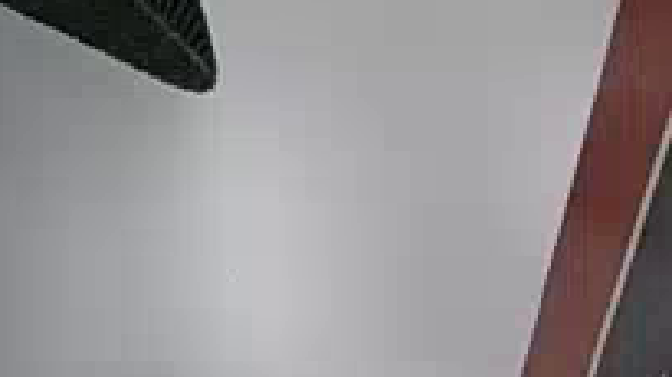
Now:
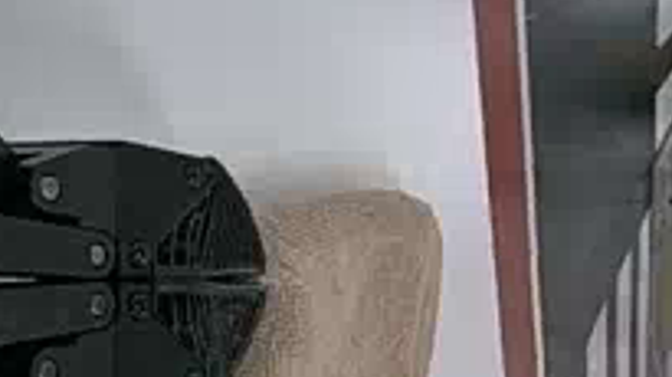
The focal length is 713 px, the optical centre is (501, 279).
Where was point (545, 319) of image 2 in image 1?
[600, 373]
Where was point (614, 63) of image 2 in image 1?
out of view
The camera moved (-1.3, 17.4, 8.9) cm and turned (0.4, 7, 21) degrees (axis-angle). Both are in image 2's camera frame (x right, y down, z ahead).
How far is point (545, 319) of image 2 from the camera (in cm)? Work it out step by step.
Same point in image 1: (600, 373)
Lens distortion: small
With the camera's turn undone = (600, 373) rotated by (-0.4, -7, -21) degrees = (542, 351)
Parallax in y = 351 - 319 = 32 px
Pixels from centre = 351 - 279 = 72 px
Depth = (focal length * move down - pixels from centre * move ahead) / parallax = (713 * 17.4 - 72 * 8.9) / 32 = (12406.2 - 640.8) / 32 = 11765.4 / 32 = 367.7 cm
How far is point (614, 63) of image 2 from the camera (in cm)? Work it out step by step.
Same point in image 1: out of view, so can't triangulate
Depth ~ 482.4 cm
